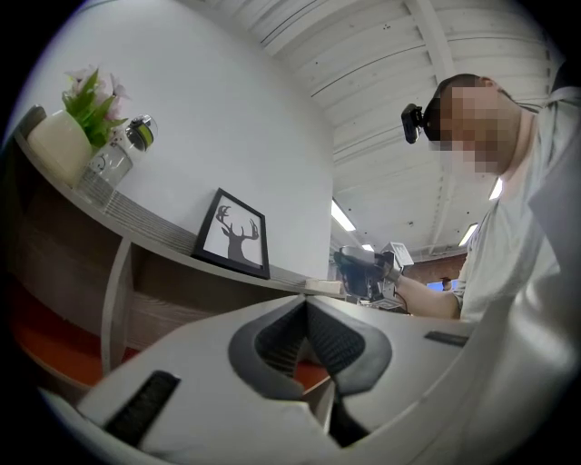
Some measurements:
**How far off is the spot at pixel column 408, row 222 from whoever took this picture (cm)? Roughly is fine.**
252 cm.

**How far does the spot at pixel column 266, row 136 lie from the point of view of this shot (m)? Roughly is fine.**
0.48 m.

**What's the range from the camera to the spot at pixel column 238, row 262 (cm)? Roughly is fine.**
23 cm.

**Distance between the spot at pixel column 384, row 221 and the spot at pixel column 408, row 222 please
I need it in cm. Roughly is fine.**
56 cm.

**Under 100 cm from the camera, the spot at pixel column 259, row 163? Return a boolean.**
True

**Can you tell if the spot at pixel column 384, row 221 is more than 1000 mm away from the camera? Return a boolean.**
True

